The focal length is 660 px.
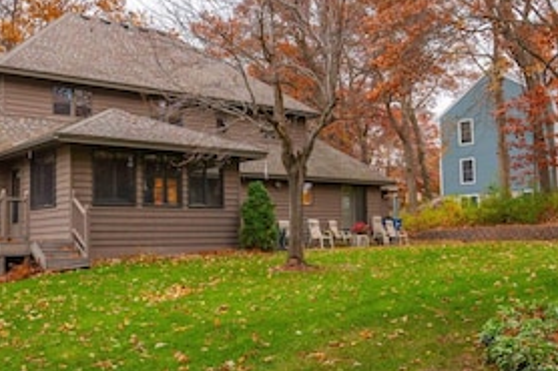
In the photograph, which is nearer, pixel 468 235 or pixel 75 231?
pixel 75 231

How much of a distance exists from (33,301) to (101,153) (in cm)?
555

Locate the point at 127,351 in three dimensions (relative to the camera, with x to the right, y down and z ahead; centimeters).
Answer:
(-154, 167, 666)

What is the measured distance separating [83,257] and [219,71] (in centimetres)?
878

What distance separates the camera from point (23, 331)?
26.6 feet

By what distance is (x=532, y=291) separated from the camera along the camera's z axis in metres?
7.74

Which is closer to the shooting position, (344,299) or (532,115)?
(344,299)

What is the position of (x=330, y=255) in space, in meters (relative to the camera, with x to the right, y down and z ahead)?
(1.14, 1.59, 15.14)

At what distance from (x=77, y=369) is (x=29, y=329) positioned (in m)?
2.30

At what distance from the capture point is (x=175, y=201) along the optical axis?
1682 centimetres

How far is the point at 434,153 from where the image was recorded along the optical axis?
43999 millimetres

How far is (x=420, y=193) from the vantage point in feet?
146

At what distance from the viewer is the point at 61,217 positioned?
14.8m

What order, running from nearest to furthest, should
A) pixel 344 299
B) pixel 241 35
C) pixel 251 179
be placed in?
pixel 344 299 < pixel 241 35 < pixel 251 179

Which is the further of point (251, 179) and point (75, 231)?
point (251, 179)

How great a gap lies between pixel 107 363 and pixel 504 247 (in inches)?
427

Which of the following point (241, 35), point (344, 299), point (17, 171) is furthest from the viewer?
point (17, 171)

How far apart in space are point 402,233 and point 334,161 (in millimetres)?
3683

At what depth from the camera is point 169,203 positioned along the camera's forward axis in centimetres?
1666

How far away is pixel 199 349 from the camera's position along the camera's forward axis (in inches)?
255

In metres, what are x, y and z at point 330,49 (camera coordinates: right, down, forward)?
(0.90, -2.45, 11.77)

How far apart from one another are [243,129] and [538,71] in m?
11.4

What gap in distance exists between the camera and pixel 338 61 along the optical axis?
11.7m
